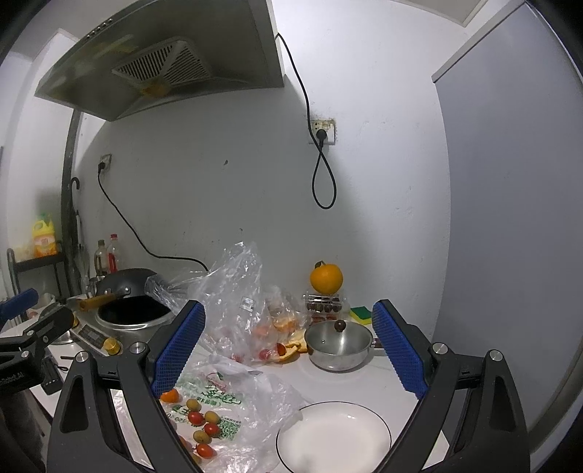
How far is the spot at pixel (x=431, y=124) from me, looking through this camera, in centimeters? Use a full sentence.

Seen from the camera, the spot at pixel (x=431, y=124) lies at a depth of 66.6 centimeters.

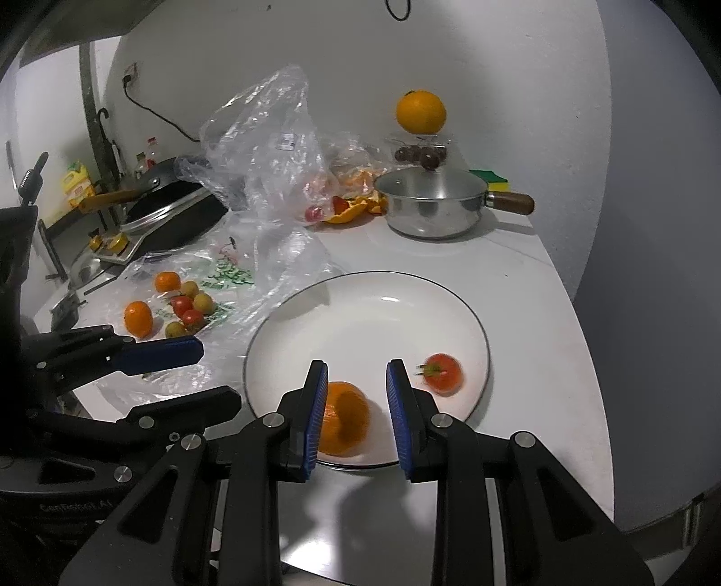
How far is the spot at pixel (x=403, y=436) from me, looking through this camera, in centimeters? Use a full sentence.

Seen from the camera, the spot at pixel (x=403, y=436) lies at a depth of 7.8 centimeters.

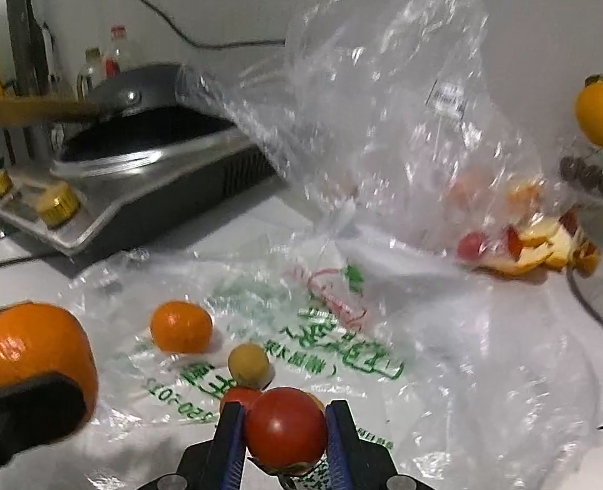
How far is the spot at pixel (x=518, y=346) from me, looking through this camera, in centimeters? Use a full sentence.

Seen from the camera, the spot at pixel (x=518, y=346) lies at a depth of 18.0 centimeters.

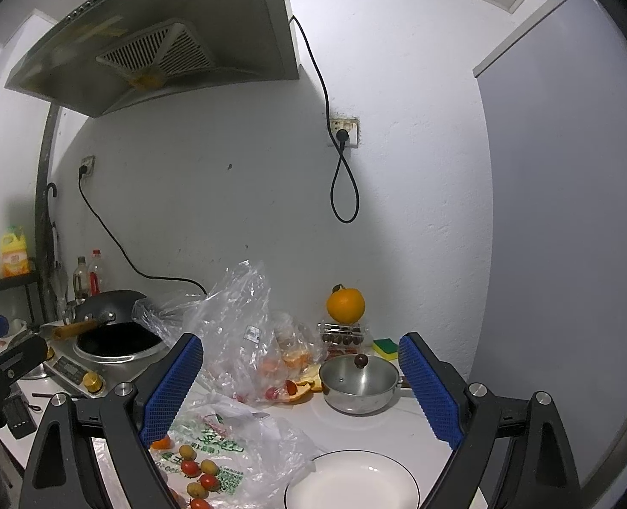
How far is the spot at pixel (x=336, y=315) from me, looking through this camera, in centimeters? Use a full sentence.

Seen from the camera, the spot at pixel (x=336, y=315) lies at a depth of 64.0 centimeters.

